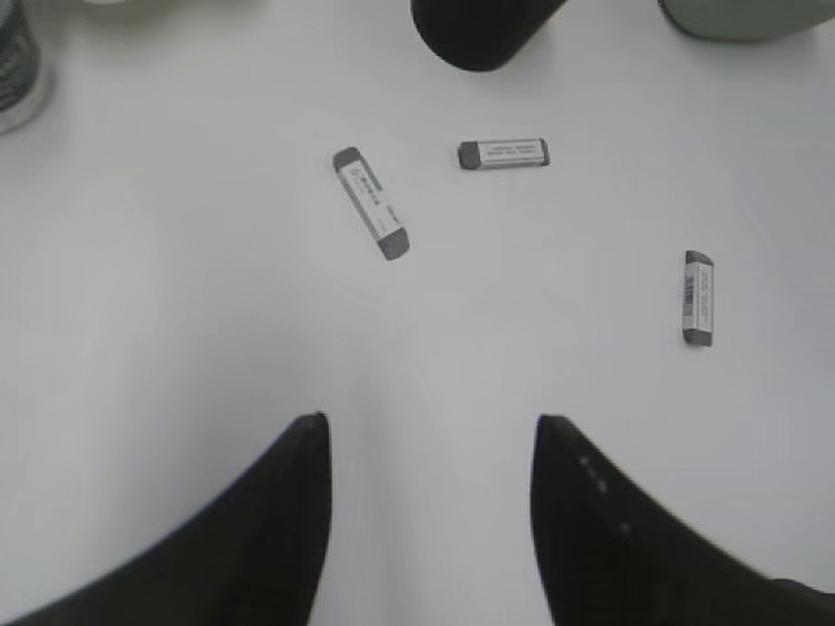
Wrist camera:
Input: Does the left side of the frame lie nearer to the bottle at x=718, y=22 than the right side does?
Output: no
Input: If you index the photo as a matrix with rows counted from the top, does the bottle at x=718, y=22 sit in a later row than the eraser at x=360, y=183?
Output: no
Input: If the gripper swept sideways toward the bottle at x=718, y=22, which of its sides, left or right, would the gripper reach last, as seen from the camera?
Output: right
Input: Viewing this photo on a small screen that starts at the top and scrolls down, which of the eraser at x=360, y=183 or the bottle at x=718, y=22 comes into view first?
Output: the bottle
